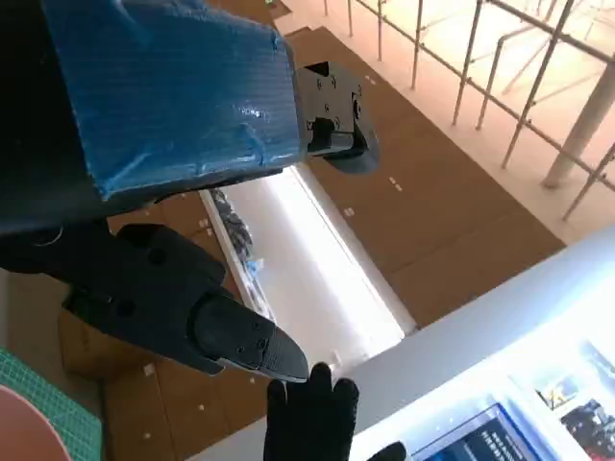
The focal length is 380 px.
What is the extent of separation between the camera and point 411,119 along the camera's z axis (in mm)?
2233

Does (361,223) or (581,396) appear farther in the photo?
(361,223)

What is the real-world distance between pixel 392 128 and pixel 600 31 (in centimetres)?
134.2

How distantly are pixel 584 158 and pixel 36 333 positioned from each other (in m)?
2.85

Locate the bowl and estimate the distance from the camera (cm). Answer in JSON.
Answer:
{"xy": [29, 427], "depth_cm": 28.3}

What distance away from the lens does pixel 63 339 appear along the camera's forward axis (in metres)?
1.65

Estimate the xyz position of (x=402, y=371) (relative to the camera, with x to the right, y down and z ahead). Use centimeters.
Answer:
(23.8, 34.4, 93.4)

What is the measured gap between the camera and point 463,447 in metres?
0.96

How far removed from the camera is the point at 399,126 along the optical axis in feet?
7.29

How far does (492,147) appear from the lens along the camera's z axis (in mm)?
2380

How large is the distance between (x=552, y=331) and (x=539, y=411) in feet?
0.65

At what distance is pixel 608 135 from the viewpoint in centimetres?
208.1

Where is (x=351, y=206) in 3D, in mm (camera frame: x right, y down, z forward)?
(237, -137, 1999)

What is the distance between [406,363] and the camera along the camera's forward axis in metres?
0.94

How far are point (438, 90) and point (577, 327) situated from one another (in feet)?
7.05

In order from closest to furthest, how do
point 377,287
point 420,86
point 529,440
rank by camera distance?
point 529,440 < point 377,287 < point 420,86

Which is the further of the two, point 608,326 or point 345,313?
point 345,313

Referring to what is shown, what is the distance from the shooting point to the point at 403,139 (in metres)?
2.16
